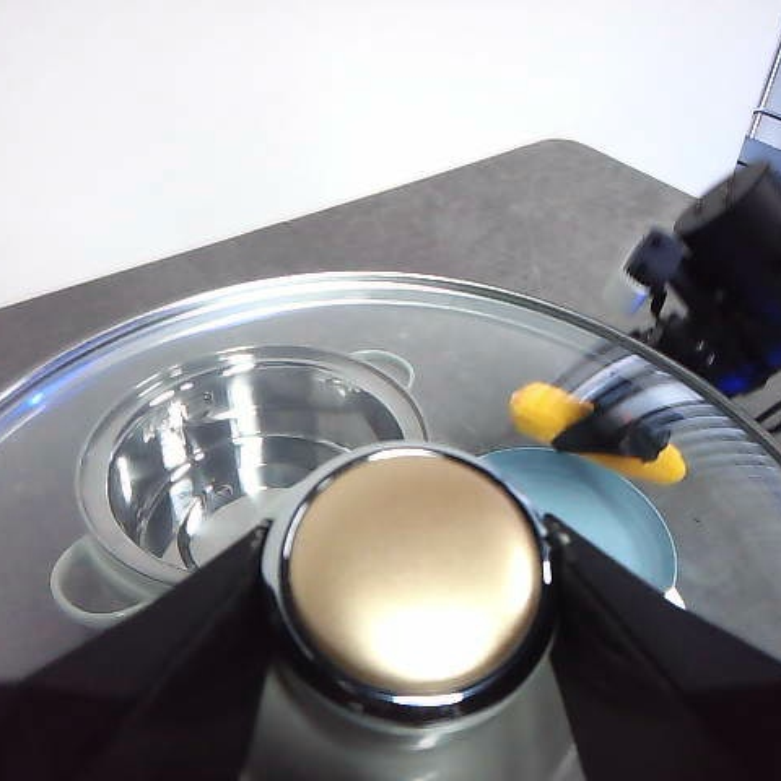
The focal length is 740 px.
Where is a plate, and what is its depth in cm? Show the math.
Position in the image: (617, 513)
Edge pixels: (502, 450), (675, 554)
Apparent span = √((675 - 502)² + (554 - 450)²) = 202 px
Real span ≈ 17.1 cm
Depth = focal length · real span / apparent span = 740 · 17.1 / 202 = 62.6 cm
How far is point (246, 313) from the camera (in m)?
0.221
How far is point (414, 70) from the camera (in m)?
1.023
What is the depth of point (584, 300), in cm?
90.3
